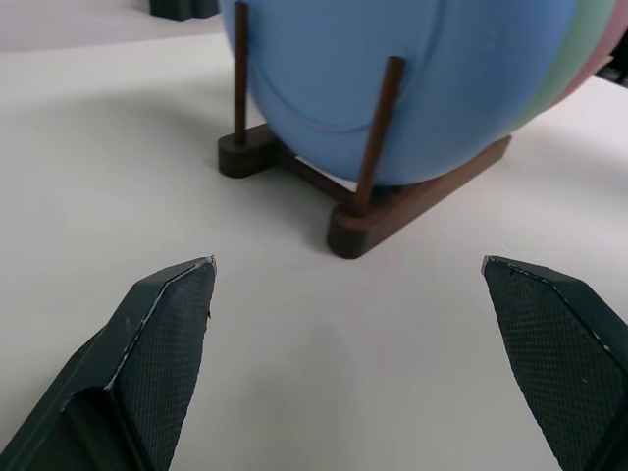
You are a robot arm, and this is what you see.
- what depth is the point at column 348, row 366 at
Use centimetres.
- 14.7 cm
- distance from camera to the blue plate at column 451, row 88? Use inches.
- 5.8 in
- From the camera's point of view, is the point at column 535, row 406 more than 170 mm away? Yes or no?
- No
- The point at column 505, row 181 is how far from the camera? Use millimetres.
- 288 mm
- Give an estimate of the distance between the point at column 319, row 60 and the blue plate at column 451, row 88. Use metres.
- 0.064 m
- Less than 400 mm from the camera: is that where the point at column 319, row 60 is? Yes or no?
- Yes
